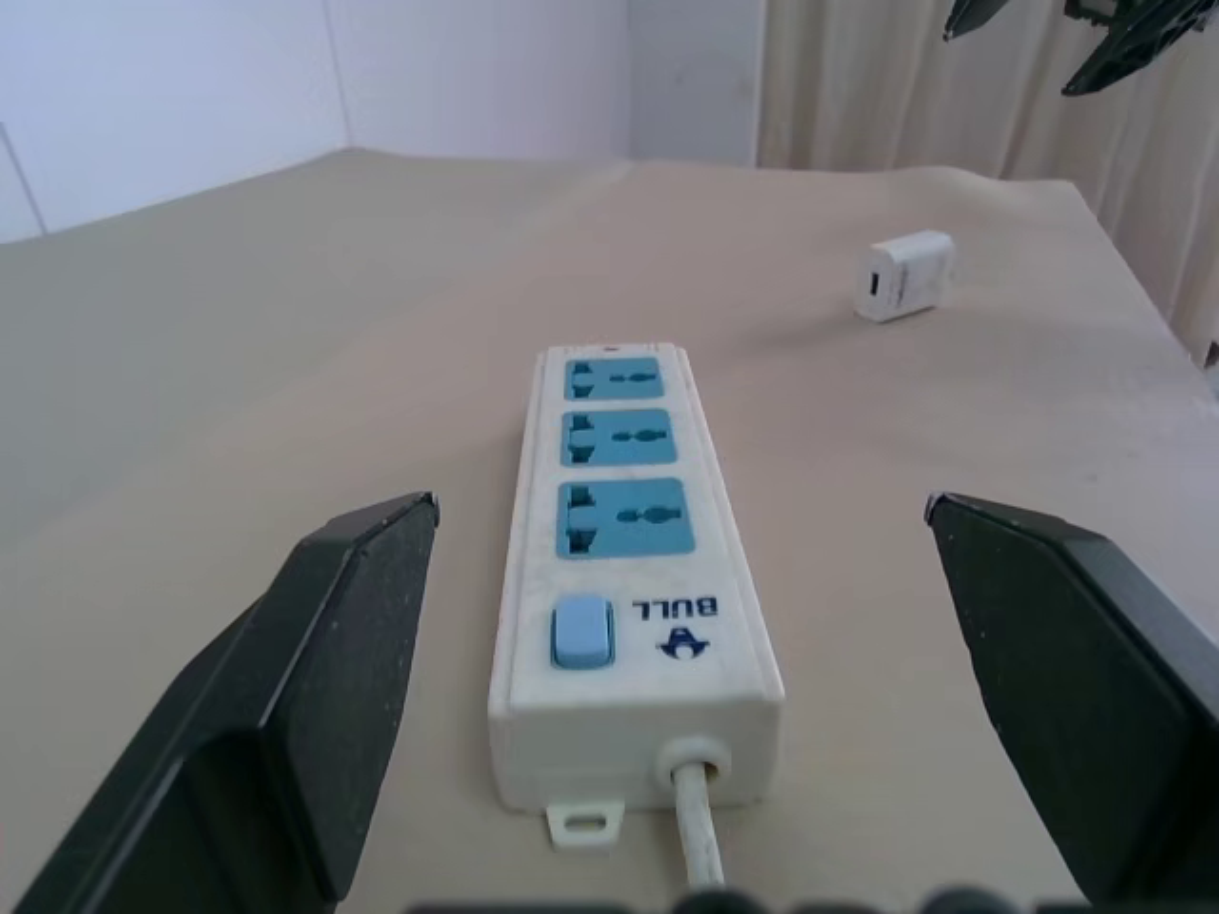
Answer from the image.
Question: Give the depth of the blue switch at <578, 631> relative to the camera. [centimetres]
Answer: ~14.7 cm

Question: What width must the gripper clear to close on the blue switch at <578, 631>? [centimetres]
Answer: ~1.2 cm

